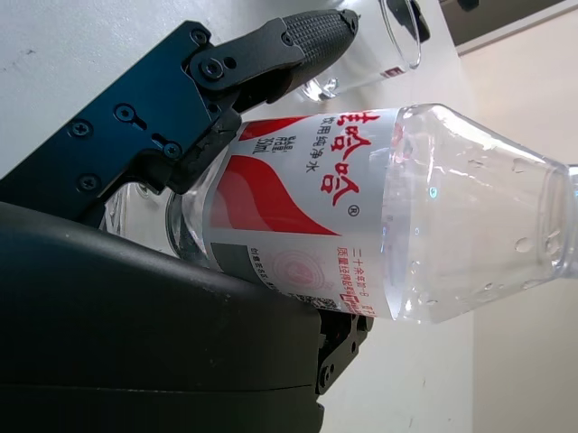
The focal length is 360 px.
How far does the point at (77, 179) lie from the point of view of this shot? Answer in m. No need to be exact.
I'd estimate 0.06 m.
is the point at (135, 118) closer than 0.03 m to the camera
no
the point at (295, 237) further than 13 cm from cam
no
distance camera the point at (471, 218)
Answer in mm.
Around 78 mm.
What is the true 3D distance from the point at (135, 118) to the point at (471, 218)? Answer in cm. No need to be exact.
Around 7 cm.
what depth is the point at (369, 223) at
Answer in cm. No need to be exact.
8 cm from the camera.
